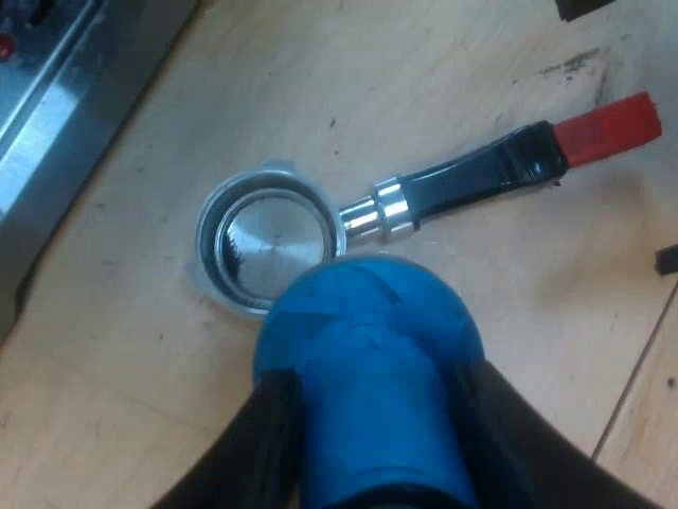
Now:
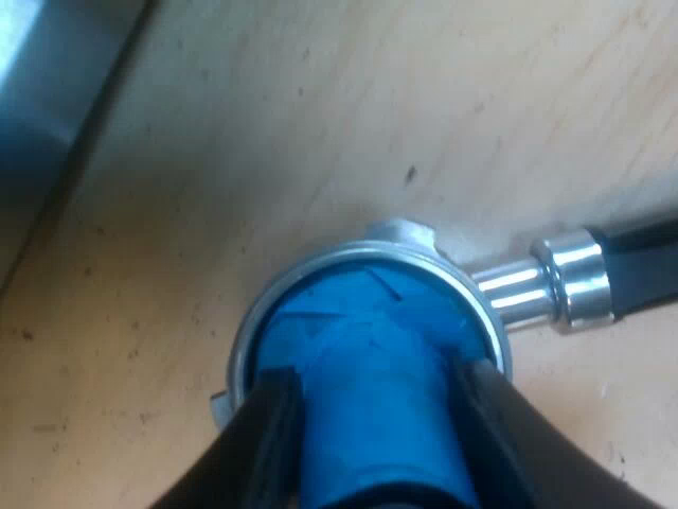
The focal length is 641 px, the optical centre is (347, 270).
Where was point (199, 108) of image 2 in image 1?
[213, 81]
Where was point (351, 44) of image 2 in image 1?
[300, 51]
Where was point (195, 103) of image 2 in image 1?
[211, 78]
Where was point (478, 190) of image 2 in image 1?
[371, 133]
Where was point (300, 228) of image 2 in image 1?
[267, 149]
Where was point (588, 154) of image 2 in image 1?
[434, 117]
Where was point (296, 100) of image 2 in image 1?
[268, 79]
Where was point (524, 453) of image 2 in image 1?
on the gripper
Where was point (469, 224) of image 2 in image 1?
[366, 152]
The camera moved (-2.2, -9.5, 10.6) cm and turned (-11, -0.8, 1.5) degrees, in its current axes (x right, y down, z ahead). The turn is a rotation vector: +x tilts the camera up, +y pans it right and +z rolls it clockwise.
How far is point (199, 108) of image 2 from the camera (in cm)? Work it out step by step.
In image 1: (213, 81)
Lens distortion: small
Without the rotation = (213, 81) rotated by (11, 0.8, -1.5) degrees = (205, -58)
Parallax in y = -58 − 108 = -166 px
Pixels from centre = -58 − 270 = -328 px
Depth = (focal length × move down − pixels from centre × move ahead) ÷ parallax = (641 × (-9.5) − (-328) × 10.6) ÷ (-166) = (-6089.5 − (-3476.8)) ÷ (-166) = -2612.7 ÷ (-166) = 15.7 cm
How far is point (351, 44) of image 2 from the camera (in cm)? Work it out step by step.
In image 1: (300, 51)
Lens distortion: small
Without the rotation = (300, 51) rotated by (11, 0.8, -1.5) degrees = (297, -96)
Parallax in y = -96 − 44 = -140 px
Pixels from centre = -96 − 270 = -366 px
Depth = (focal length × move down − pixels from centre × move ahead) ÷ parallax = (641 × (-9.5) − (-366) × 10.6) ÷ (-140) = (-6089.5 − (-3879.6)) ÷ (-140) = -2209.9 ÷ (-140) = 15.8 cm
